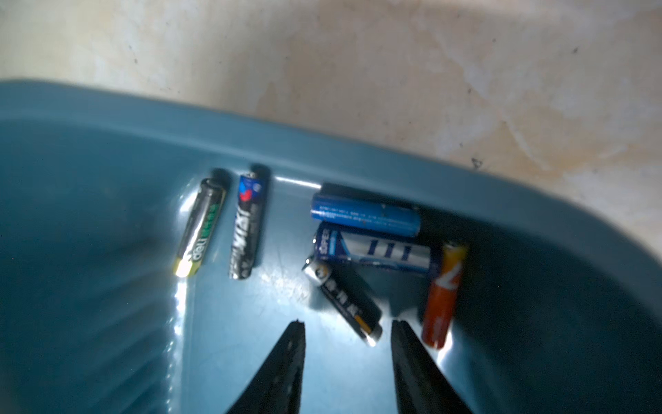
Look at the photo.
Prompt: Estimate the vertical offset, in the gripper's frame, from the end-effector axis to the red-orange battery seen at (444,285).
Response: up by 21 millimeters

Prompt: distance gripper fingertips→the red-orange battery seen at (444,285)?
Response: 43 millimeters

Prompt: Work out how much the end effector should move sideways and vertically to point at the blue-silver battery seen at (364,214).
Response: right by 5 millimeters, up by 45 millimeters

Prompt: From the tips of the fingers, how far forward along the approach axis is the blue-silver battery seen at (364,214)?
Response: 14 millimeters

